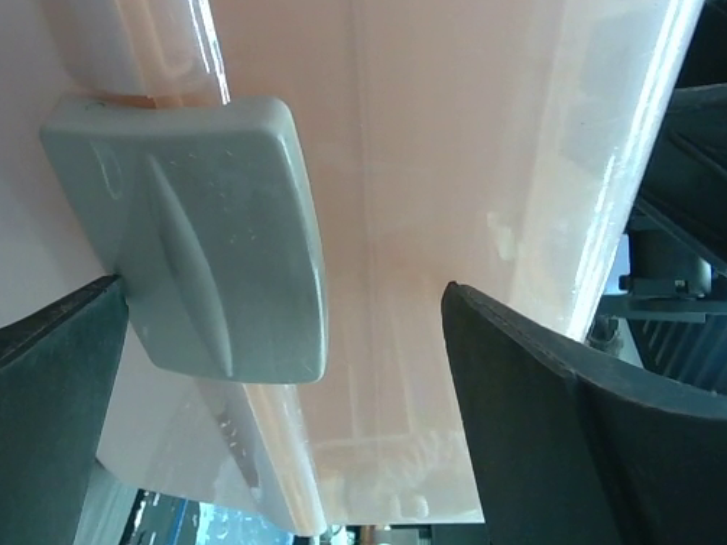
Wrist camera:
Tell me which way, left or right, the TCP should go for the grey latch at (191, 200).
The answer is left.
